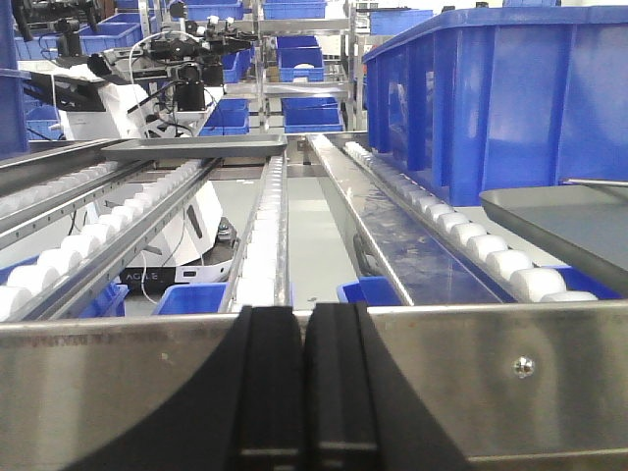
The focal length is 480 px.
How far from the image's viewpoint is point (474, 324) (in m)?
0.191

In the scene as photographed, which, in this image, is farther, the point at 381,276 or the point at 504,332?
the point at 381,276

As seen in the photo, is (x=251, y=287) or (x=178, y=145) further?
(x=178, y=145)

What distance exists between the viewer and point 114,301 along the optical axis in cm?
115.0

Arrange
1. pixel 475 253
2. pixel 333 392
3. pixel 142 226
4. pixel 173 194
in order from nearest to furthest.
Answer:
pixel 333 392, pixel 475 253, pixel 142 226, pixel 173 194

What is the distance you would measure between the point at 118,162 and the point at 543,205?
739 millimetres

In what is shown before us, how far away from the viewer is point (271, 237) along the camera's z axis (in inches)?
15.25

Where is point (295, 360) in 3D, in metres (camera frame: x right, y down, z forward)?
(-0.001, 0.028, 0.093)

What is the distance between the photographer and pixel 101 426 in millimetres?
182

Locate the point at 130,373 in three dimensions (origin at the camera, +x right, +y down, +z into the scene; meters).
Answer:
(-0.065, 0.060, 0.185)

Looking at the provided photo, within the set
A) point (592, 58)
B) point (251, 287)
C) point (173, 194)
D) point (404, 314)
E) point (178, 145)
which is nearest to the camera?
point (404, 314)

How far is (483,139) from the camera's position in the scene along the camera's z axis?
0.426 meters

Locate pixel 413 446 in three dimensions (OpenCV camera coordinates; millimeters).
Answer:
(15, 32, 68)

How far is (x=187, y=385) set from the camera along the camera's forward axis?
82 mm

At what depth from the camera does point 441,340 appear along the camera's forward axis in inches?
7.54

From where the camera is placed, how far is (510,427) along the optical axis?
191 millimetres

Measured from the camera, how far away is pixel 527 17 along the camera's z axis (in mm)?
390

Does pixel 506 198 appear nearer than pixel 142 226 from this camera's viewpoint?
Yes

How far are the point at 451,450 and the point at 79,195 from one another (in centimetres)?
72.9

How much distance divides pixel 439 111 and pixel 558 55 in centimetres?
10.5

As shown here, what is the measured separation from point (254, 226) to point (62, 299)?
0.158 meters

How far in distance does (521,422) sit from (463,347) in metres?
0.037

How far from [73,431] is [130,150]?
77.0cm
